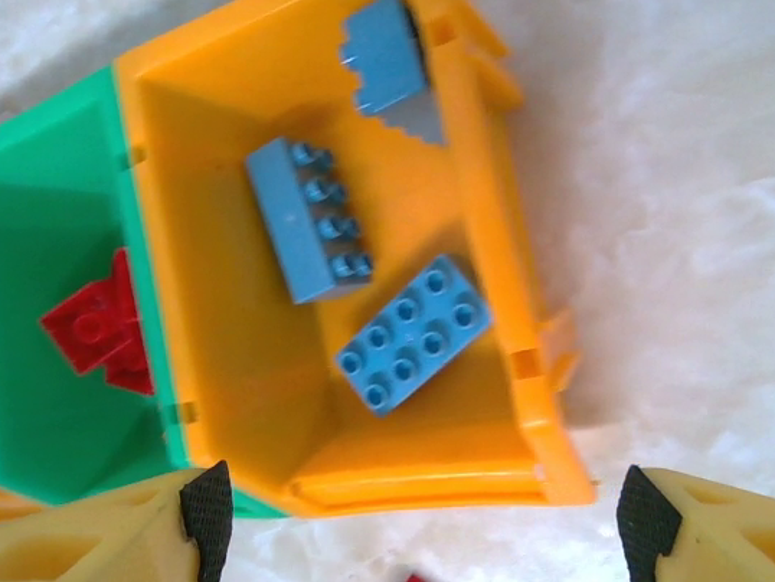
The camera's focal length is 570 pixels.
Q: What's the distance between the gripper's fingertips and the orange bin at [434, 478], in centimeters? Digits only.
A: 10.5
